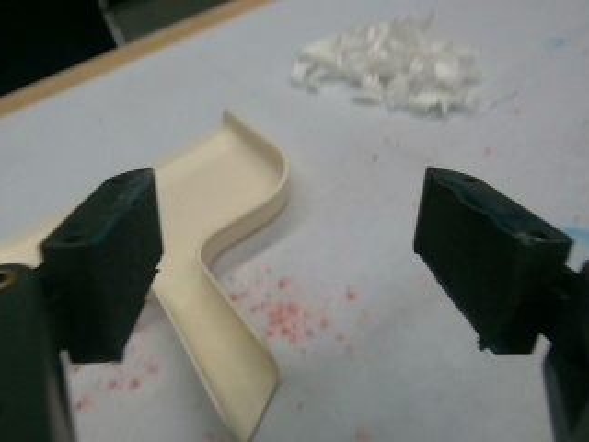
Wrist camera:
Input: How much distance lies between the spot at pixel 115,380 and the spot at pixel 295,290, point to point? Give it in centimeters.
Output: Approx. 9.0 centimeters.
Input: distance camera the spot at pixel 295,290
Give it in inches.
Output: Approx. 7.5 inches.
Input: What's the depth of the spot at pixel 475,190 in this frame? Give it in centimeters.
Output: Approx. 9.5 centimeters.
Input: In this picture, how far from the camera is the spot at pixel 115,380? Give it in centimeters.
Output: Approx. 17.0 centimeters.
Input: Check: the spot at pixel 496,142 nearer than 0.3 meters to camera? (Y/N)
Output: Y.
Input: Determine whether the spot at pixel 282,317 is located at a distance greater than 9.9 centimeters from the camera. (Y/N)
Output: Y.
